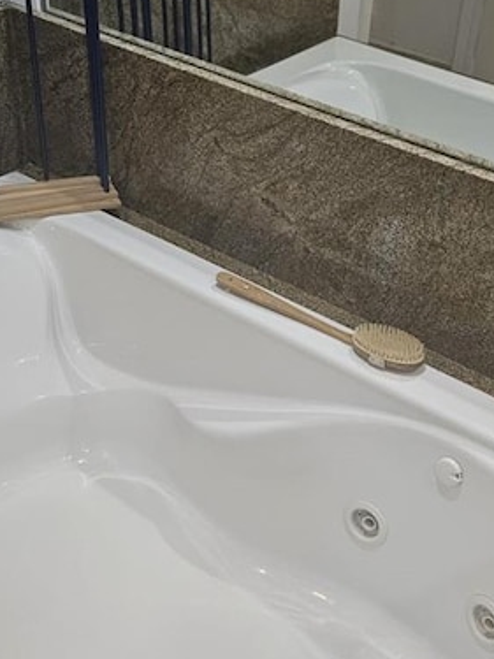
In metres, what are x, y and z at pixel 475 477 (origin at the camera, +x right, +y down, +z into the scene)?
(0.32, 0.21, 1.32)

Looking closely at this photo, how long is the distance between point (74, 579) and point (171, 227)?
0.64 meters

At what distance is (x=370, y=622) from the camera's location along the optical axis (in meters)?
1.52

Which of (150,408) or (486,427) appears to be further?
(150,408)

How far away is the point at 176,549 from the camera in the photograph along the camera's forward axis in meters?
1.66

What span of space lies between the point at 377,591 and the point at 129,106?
933 mm

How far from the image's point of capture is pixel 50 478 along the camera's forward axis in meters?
1.75

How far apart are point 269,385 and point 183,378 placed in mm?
197

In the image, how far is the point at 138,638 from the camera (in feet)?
4.99

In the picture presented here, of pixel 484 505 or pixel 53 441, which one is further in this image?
pixel 53 441

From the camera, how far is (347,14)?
1508 millimetres

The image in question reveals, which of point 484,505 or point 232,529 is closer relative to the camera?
point 484,505

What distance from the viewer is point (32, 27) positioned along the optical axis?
1.70 metres

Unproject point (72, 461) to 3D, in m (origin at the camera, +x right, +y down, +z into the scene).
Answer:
(-0.32, 0.25, 1.79)

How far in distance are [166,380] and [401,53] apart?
2.26 ft

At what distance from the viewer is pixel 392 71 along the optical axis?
1.45 metres

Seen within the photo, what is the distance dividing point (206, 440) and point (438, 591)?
46 cm

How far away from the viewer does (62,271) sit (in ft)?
5.69

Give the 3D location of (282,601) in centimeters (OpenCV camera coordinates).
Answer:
(6, 45, 158)

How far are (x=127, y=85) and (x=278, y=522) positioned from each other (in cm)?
80

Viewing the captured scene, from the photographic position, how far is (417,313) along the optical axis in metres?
1.45
